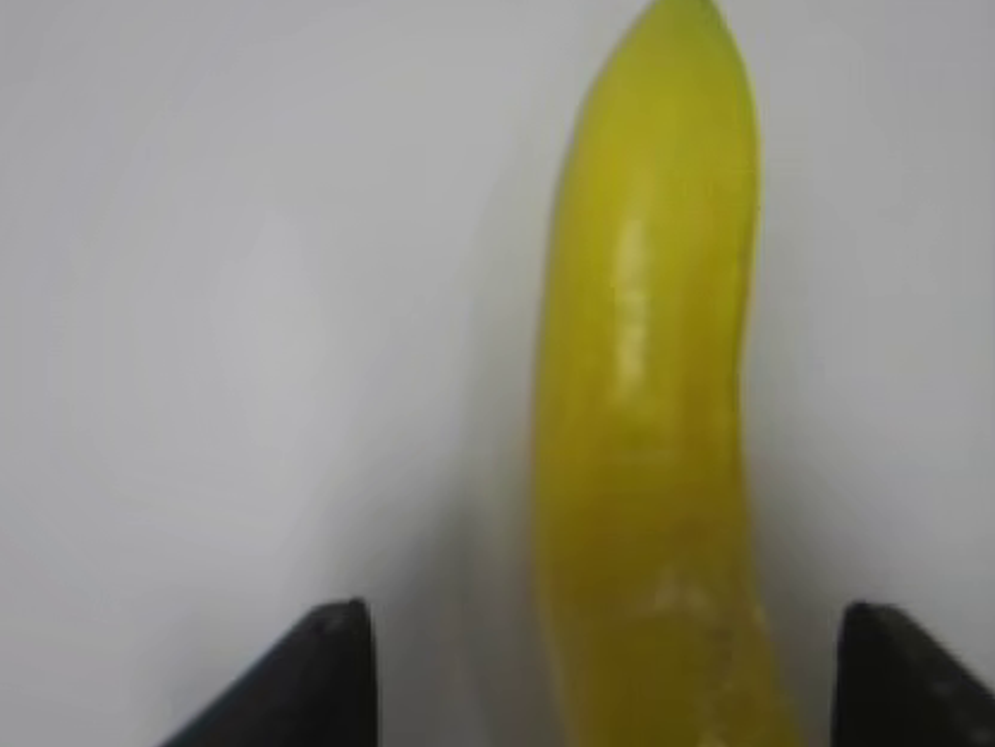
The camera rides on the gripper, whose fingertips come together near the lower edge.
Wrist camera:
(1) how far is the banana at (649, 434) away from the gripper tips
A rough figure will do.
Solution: around 37 millimeters
